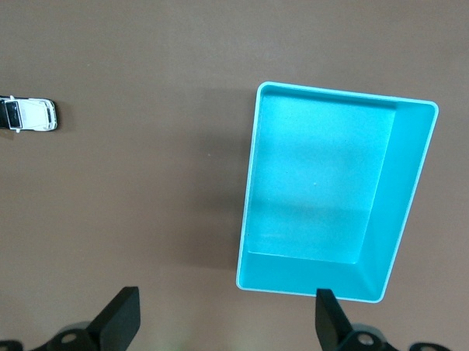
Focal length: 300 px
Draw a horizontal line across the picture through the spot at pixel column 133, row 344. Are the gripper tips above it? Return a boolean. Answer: True.
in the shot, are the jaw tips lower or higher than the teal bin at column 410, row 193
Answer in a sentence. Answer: The jaw tips are lower in the shot.
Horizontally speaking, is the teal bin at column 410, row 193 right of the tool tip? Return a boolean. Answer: true
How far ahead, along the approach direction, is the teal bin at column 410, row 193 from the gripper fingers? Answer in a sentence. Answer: Along the gripper's pointing direction, the teal bin at column 410, row 193 lies ahead of the fingertips by 11 inches.
